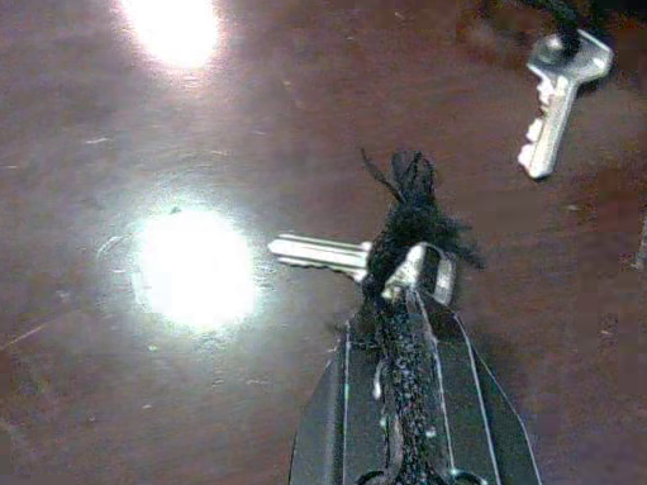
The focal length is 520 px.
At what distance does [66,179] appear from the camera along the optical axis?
15.6 centimetres

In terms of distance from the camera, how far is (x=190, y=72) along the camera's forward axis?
0.172 m

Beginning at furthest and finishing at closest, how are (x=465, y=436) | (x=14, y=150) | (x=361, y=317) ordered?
(x=14, y=150), (x=361, y=317), (x=465, y=436)

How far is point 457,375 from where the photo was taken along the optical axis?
81 mm

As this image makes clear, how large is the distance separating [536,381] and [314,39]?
127mm

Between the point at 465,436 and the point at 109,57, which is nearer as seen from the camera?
the point at 465,436

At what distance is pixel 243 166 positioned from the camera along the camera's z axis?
0.503 ft

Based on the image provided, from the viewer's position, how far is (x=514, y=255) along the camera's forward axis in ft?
0.429

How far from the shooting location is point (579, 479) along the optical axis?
0.355 ft

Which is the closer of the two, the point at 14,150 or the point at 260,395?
the point at 260,395

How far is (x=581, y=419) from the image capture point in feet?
0.370

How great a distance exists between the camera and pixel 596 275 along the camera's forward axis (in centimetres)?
12.6

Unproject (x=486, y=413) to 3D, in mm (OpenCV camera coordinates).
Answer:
(24, 25, 74)

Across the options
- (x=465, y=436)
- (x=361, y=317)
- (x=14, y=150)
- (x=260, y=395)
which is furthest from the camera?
(x=14, y=150)

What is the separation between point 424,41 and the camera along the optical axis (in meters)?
0.167

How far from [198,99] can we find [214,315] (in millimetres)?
75

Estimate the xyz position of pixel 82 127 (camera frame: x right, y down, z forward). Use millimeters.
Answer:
(-76, -36, 164)

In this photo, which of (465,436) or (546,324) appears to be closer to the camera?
(465,436)

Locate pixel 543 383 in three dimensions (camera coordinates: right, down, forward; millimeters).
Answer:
(51, 33, 117)

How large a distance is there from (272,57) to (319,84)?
2.0 cm

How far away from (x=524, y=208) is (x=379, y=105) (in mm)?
54

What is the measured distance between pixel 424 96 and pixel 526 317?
7.4cm

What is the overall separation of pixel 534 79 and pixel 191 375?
13.2 cm
